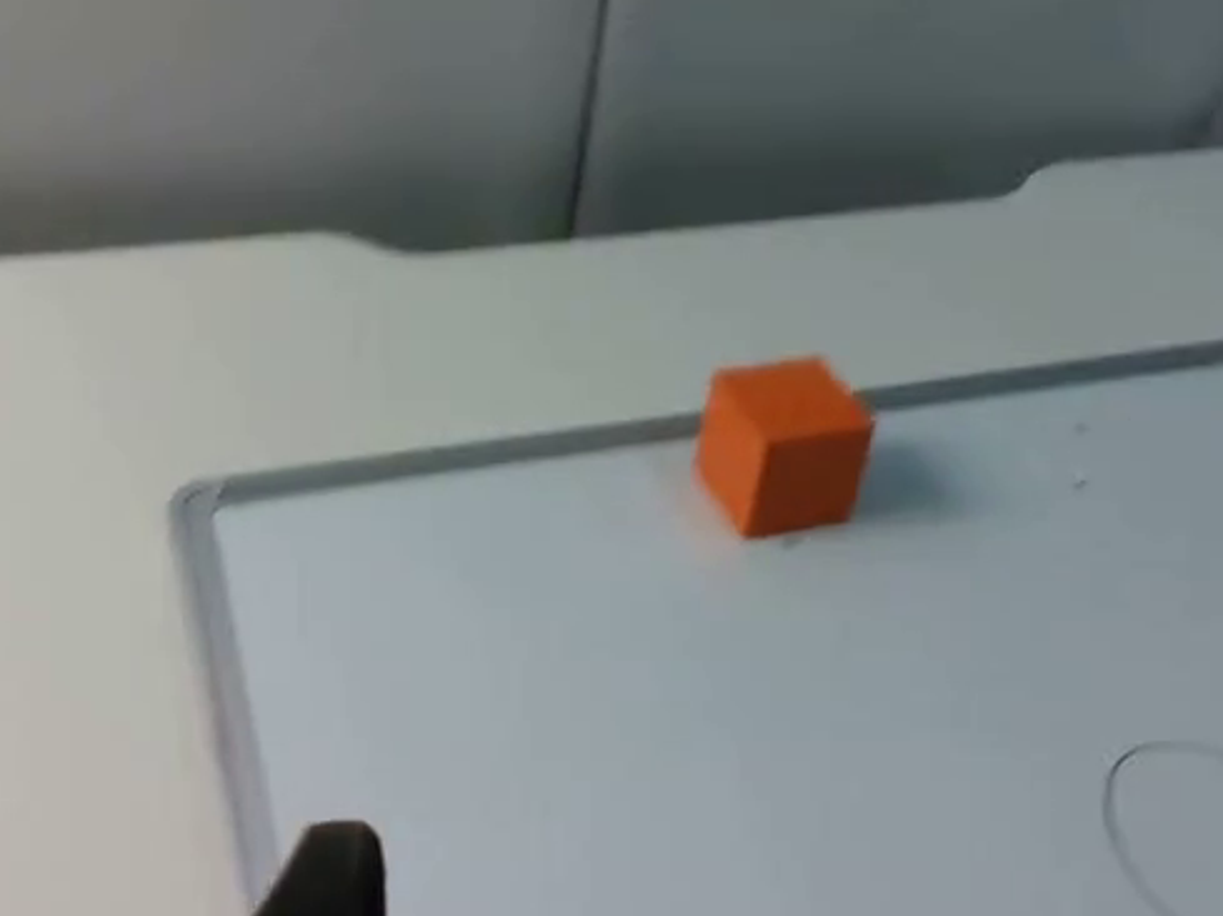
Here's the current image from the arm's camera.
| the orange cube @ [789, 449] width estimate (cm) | 7.0 |
